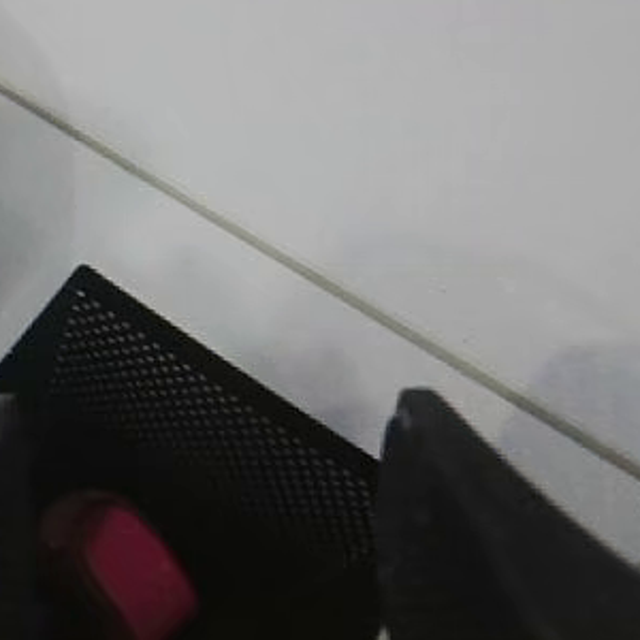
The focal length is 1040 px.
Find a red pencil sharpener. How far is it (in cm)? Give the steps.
Position in the image: (124, 579)
Edge pixels: (64, 495), (169, 638)
Apparent span = √((169 − 64)² + (638 − 495)²) = 177 px
Actual span ≈ 3.6 cm
Depth = focal length × actual span / apparent span = 1040 × 3.6 / 177 = 21.2 cm
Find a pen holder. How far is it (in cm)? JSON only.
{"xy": [250, 468], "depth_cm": 18.7}
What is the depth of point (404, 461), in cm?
10.7
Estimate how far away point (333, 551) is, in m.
0.188
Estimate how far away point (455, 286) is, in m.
0.323
